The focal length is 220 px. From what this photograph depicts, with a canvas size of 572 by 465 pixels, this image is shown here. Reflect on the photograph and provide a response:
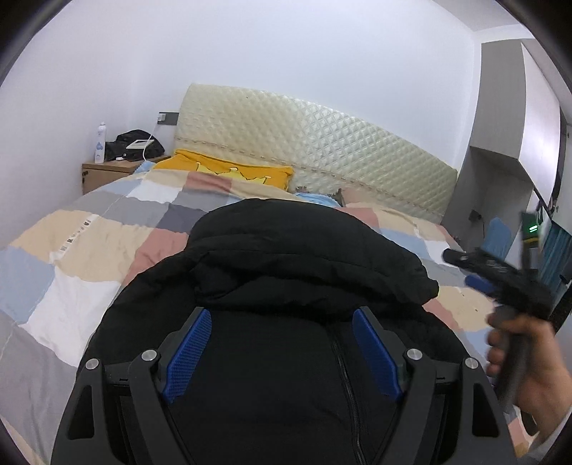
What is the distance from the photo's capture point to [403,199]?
1147 millimetres

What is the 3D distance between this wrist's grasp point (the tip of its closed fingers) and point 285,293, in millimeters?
165

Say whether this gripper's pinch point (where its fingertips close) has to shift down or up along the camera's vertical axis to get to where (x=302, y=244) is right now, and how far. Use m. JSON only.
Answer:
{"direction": "up", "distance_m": 0.043}

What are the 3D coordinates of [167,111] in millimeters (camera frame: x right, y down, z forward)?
(-721, -863, 1035)

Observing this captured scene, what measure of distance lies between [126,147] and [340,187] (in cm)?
125.7

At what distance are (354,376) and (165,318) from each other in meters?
0.25

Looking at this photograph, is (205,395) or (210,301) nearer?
(205,395)

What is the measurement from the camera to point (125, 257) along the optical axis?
0.35 meters

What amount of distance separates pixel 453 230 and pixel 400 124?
84.5cm

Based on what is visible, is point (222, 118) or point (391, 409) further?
point (222, 118)

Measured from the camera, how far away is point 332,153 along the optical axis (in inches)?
42.28

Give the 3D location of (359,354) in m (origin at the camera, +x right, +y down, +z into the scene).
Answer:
(0.104, 0.142, 0.265)

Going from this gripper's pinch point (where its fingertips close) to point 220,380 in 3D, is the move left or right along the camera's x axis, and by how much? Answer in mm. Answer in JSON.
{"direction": "left", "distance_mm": 65}

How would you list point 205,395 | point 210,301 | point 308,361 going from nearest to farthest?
point 205,395 → point 308,361 → point 210,301

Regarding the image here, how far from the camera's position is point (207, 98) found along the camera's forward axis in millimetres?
938

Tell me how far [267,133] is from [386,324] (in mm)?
1040

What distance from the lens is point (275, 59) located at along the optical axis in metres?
0.89

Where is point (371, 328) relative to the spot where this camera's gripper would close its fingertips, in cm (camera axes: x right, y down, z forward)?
(4.1, 0.1, -3.9)

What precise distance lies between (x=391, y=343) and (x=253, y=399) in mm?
170

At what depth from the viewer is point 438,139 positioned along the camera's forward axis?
1051 millimetres

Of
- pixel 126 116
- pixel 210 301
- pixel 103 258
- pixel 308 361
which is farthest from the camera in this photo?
pixel 126 116

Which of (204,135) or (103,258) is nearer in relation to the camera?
(103,258)

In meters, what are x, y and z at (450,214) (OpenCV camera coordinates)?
(1.167, -0.246, 1.201)

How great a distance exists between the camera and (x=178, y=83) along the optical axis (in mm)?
939

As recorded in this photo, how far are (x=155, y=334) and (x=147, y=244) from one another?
0.28 metres

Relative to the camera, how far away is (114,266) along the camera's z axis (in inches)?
12.70

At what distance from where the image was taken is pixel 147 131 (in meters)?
1.09
